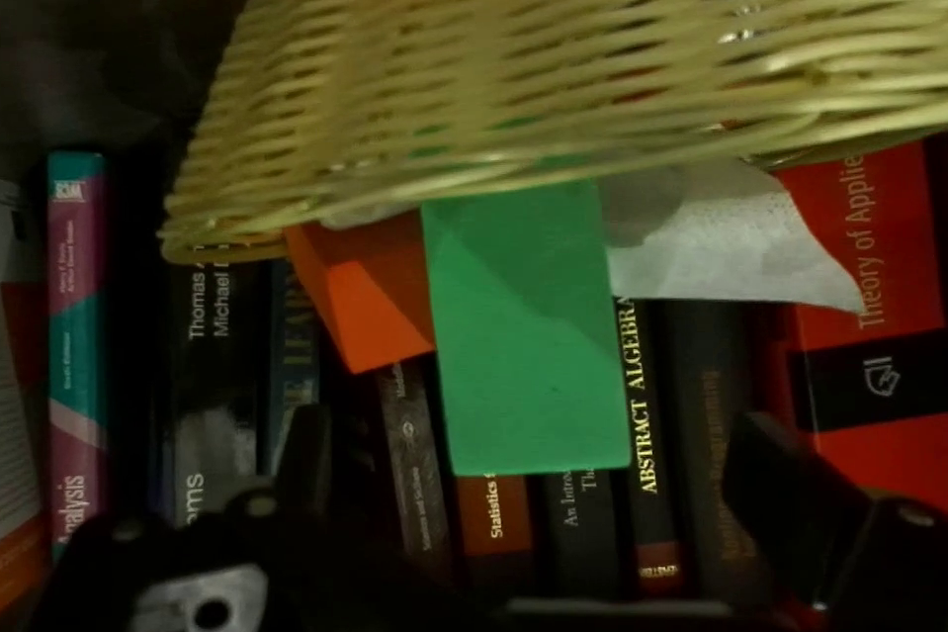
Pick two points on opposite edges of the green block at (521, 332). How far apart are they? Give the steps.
Actual span ≈ 3.7 cm
Edges: (436, 343), (614, 322)
Span in pixels = √((614 − 436)² + (343 − 322)²) = 179 px
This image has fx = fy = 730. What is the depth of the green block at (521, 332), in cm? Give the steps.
Distance from the camera = focal length × actual span ÷ span in pixels = 730 × 3.7 ÷ 179 = 15.1 cm
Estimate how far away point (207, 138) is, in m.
0.17
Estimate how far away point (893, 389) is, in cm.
25.0
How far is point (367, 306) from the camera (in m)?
0.19
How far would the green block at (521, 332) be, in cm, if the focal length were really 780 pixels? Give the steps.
Distance from the camera = focal length × actual span ÷ span in pixels = 780 × 3.7 ÷ 179 = 16.1 cm
